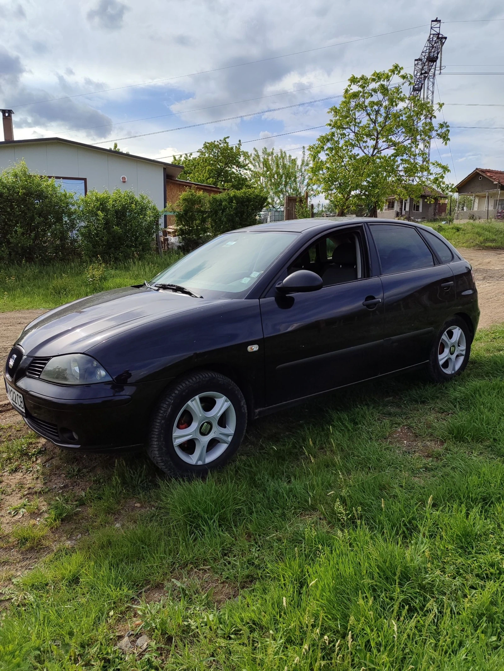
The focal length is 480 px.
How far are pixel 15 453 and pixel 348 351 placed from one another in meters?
2.62

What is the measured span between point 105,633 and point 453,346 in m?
3.93

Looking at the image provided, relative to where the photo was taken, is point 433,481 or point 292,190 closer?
point 433,481

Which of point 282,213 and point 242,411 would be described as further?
point 282,213

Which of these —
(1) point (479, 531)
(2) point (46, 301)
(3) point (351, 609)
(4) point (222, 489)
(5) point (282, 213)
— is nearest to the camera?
(3) point (351, 609)

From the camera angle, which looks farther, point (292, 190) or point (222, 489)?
point (292, 190)

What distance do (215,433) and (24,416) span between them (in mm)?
1246

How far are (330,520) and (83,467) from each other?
5.89 feet

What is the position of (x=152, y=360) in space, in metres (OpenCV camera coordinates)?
(-0.59, 0.15, 2.80)

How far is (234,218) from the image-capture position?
1464 cm

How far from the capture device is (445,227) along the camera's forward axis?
27.7 m

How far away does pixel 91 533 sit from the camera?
2592 mm

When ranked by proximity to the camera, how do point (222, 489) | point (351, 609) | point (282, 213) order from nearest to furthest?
point (351, 609), point (222, 489), point (282, 213)

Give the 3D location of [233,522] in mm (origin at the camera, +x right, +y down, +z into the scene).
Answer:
(-102, 1017, 2586)

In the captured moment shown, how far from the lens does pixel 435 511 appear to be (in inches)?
97.1

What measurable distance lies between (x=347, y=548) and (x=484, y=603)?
579mm

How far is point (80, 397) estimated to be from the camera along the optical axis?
8.83 feet

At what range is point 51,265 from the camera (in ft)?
36.6

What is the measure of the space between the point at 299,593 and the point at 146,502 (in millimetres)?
1209

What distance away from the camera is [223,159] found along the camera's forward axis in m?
44.5

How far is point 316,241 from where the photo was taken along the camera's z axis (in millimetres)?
3838

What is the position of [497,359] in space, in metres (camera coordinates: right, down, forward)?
(2.70, 0.26, 5.22)

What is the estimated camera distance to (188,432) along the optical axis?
2939 mm
